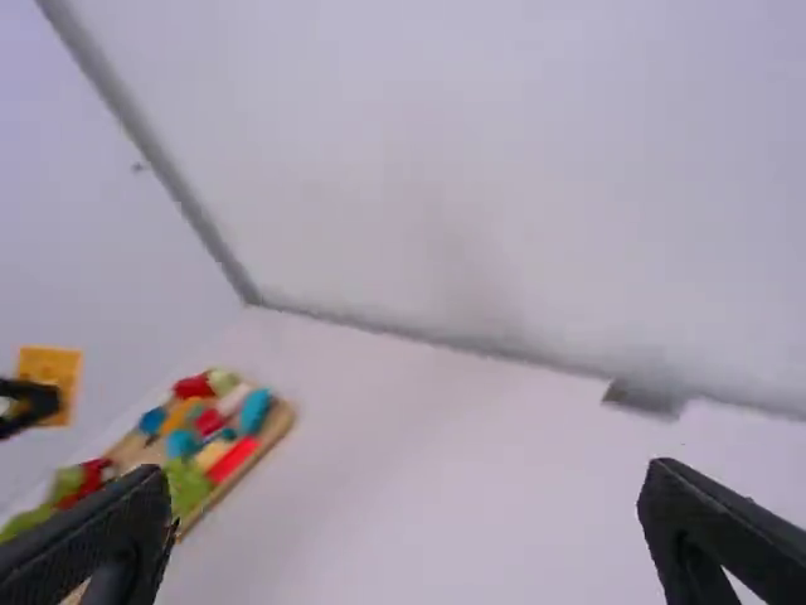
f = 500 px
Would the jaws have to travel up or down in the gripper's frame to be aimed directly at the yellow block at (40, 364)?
Down
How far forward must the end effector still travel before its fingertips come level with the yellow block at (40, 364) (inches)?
7.4 in
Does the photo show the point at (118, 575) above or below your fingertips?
Below
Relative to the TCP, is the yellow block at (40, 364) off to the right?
No
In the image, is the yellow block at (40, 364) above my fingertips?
Yes
